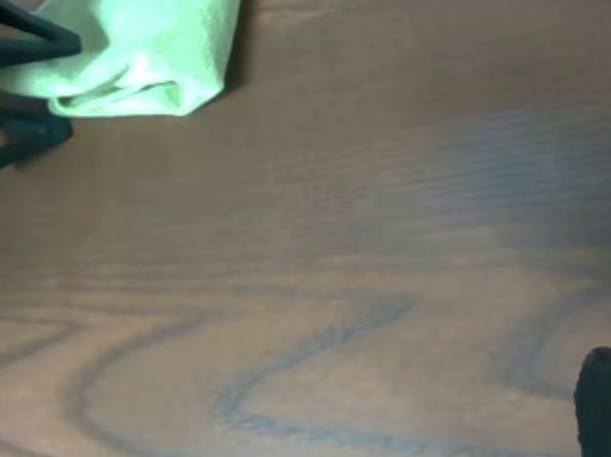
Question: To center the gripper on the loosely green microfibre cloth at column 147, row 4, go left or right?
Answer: Looks like left.

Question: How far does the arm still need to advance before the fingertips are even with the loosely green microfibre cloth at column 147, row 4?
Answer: Something like 33.6 centimetres.

